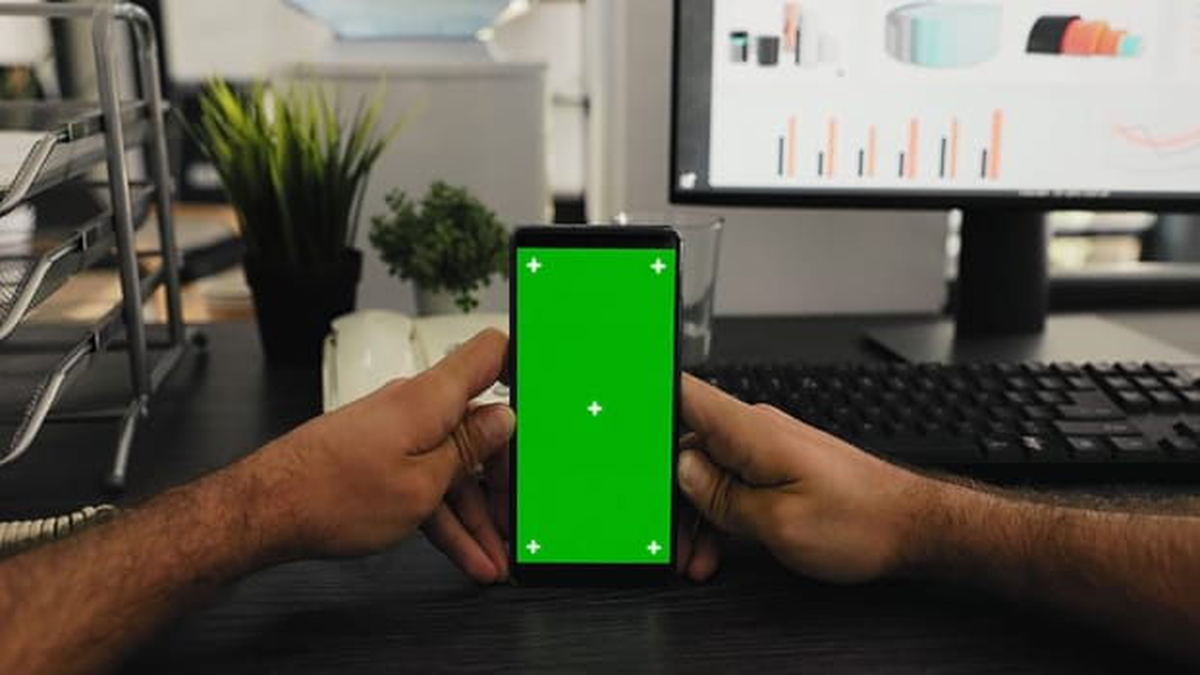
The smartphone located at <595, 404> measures 82 mm across.
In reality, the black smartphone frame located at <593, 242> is 80 mm wide.
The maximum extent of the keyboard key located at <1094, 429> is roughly 46 mm.
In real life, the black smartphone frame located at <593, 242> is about 172 mm long.
